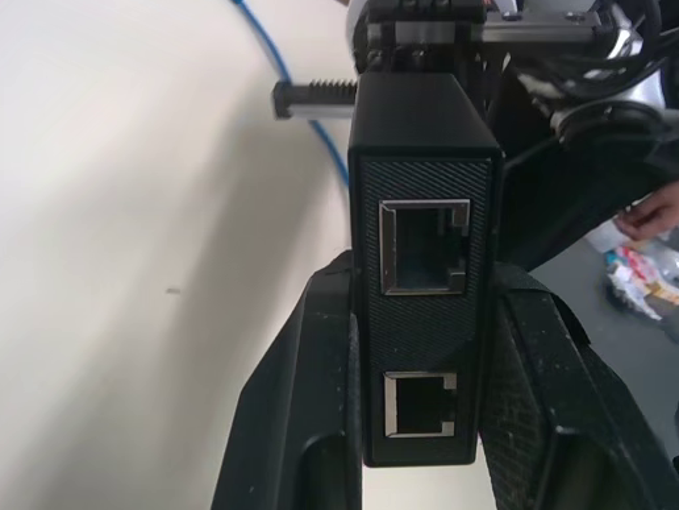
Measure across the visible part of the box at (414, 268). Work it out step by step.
Actual size ~ 2.0 cm
Opposite edges: (355, 268), (491, 268)
Size in the image = 491 - 355 = 136 px
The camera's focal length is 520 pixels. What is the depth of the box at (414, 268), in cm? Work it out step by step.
Depth = focal length * actual size / size in the image = 520 * 2.0 / 136 = 7.6 cm
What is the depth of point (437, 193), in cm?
7.3
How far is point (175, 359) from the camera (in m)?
0.191
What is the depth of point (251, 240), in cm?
25.3
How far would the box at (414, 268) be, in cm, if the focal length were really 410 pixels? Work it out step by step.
Depth = focal length * actual size / size in the image = 410 * 2.0 / 136 = 6.0 cm
